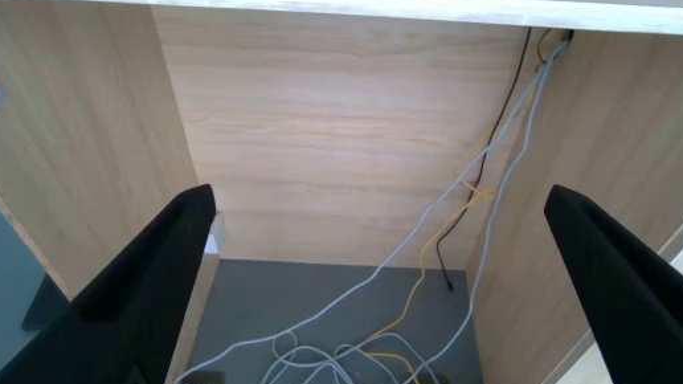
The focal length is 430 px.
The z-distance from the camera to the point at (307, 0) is 0.320 meters.
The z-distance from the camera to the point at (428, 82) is 0.894 meters.
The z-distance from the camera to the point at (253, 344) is 1.126 meters.
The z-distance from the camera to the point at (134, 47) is 0.777 meters.
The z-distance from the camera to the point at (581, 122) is 0.711 meters.
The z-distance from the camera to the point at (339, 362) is 1.097 meters.
